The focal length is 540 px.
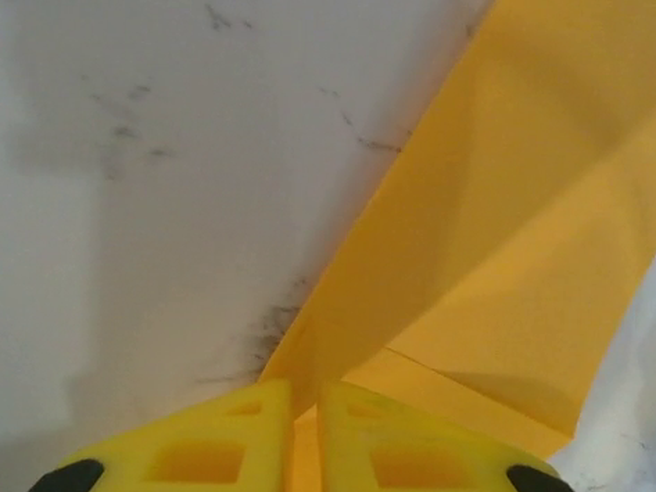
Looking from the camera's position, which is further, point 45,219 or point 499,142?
point 499,142

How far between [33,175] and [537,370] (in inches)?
4.72

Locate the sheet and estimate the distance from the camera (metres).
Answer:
(524, 226), 0.116 metres

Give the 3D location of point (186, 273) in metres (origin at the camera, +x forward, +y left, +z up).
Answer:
(0.077, 0.020, -0.004)

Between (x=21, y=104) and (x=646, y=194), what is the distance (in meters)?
0.143

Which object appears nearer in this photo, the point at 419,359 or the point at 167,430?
the point at 167,430

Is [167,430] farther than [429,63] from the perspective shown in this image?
No

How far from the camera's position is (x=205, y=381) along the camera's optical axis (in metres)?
0.084

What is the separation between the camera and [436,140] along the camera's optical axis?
9.6 centimetres

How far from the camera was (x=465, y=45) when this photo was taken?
0.095 meters

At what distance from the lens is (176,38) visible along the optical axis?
67mm

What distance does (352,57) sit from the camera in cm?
8.3

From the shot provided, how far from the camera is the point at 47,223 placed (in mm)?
65

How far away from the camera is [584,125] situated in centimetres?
11.8

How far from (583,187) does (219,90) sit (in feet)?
0.292

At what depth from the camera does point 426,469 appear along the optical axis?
7.2 cm

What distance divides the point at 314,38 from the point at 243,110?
15 mm

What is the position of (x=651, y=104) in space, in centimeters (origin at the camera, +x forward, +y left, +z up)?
(13.1, -7.6, 3.3)
